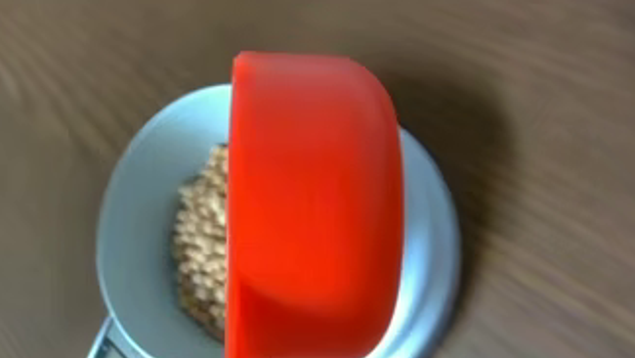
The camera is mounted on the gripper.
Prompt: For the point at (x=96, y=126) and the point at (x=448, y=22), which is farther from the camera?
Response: The point at (x=96, y=126)

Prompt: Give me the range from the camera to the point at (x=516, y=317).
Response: 0.275 m

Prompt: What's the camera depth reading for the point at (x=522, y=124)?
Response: 0.295 m

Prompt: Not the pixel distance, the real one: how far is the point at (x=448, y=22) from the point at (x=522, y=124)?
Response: 0.064 m

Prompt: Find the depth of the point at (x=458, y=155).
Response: 0.304 m

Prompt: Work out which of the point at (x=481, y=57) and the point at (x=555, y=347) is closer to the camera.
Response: The point at (x=555, y=347)

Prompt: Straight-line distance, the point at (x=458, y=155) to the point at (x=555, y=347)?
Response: 0.092 m

